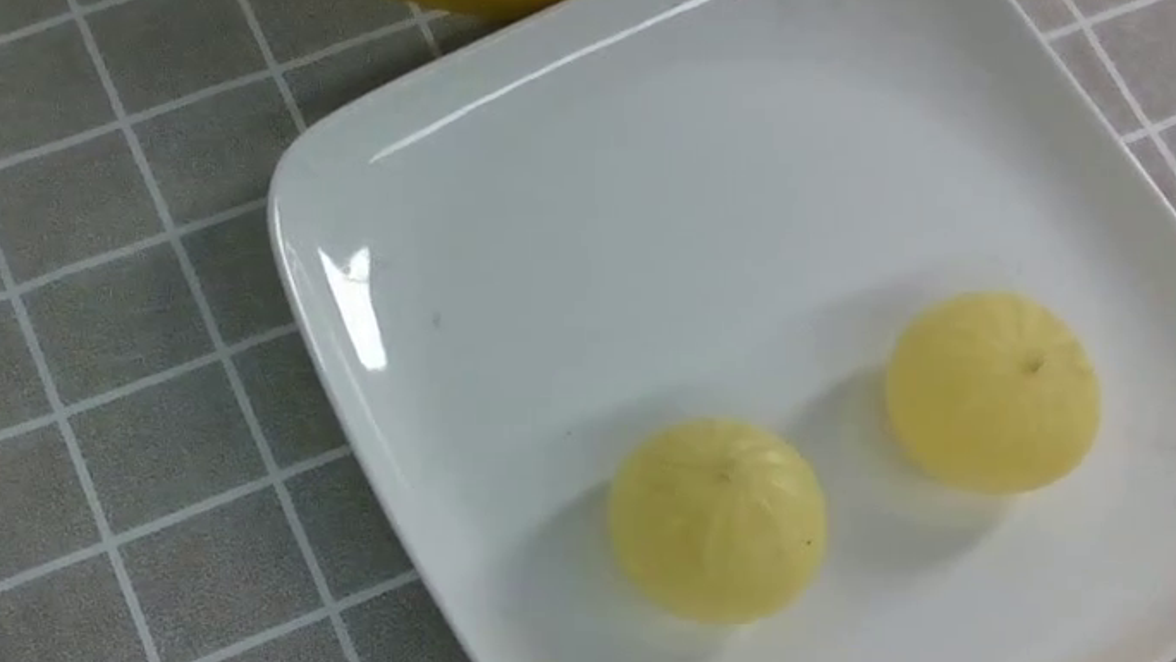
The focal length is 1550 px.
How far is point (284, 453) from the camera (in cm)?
43.2
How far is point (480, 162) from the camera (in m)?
0.456
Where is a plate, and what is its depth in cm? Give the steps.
Location: (640, 141)
Opposite edges: (426, 582), (1137, 164)
Span in the image = sqrt((1137 - 426)**2 + (582 - 164)**2) = 825 px
Physical span ~ 24.2 cm
Distance from the camera = focal length * physical span / span in the image = 1550 * 24.2 / 825 = 45.5 cm
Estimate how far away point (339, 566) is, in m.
0.422
